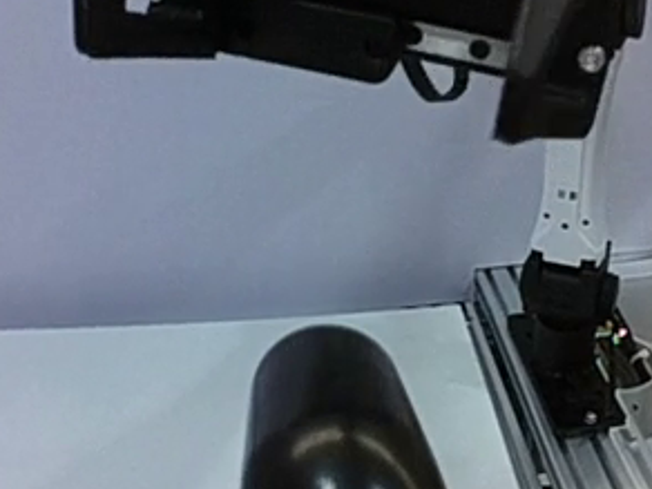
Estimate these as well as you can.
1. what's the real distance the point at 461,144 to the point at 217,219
0.293 meters
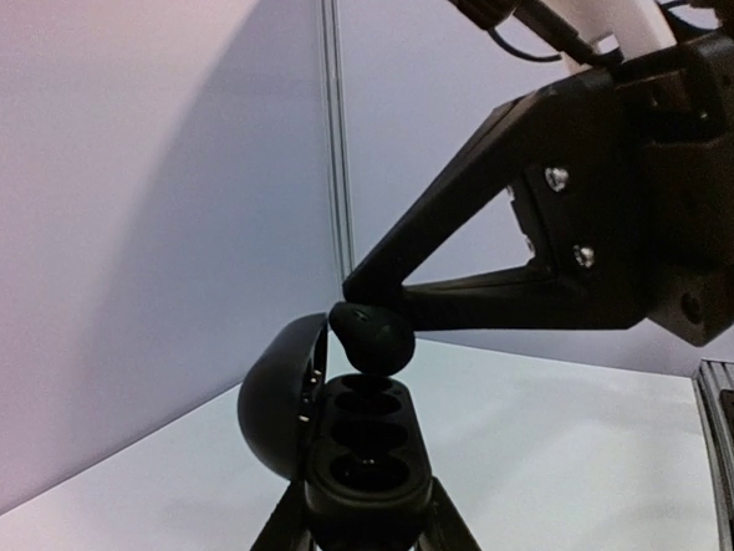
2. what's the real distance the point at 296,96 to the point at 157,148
0.330 meters
